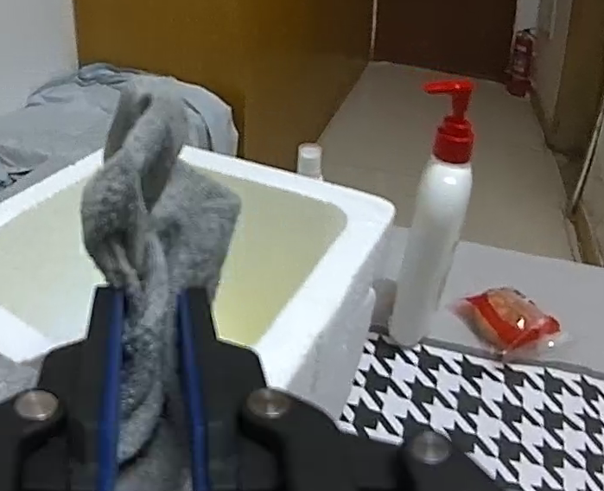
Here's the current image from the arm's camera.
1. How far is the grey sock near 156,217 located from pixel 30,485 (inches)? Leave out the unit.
2.7
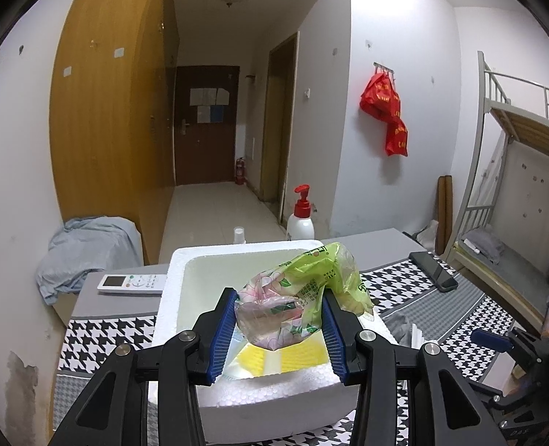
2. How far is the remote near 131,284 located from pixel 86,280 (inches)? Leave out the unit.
5.8
